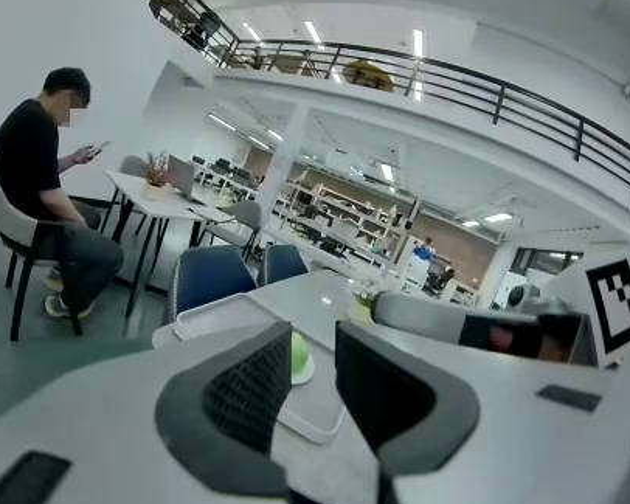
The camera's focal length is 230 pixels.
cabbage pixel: 301,359
